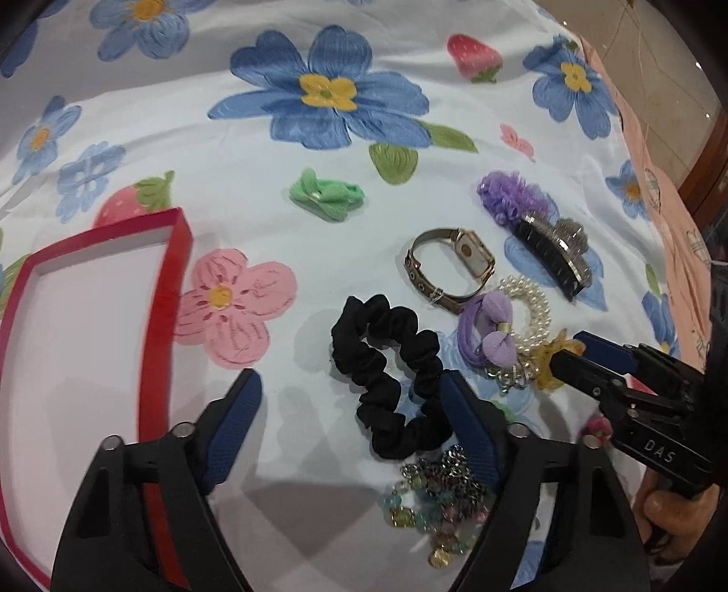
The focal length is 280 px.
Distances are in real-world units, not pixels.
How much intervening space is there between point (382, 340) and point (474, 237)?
10.4cm

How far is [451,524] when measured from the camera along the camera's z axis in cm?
10.6

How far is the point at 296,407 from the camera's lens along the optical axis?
134 mm

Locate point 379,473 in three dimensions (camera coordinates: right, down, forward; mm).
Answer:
(15, 88, 121)

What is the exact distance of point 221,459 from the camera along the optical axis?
6.8cm

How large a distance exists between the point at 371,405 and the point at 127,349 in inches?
5.93

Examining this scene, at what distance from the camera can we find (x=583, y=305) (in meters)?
0.20

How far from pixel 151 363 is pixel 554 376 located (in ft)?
0.75

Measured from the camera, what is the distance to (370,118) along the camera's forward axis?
28.0cm

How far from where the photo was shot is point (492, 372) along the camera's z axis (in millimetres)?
157

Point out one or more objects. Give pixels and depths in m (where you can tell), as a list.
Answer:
- chain bracelet [437,501]
- green hair tie [327,195]
- pink cloth [673,218]
- black scrunchie [391,373]
- red tray [164,291]: 0.133 m

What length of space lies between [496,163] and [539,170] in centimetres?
12.3

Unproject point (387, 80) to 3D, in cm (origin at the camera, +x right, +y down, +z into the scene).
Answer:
(5.3, -31.9, 31.4)

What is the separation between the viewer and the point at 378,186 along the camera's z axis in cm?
22.0

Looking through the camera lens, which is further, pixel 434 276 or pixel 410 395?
pixel 434 276

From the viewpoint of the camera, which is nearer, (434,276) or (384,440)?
(384,440)

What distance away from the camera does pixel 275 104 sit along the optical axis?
0.26 metres

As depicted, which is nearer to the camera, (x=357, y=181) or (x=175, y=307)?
(x=175, y=307)
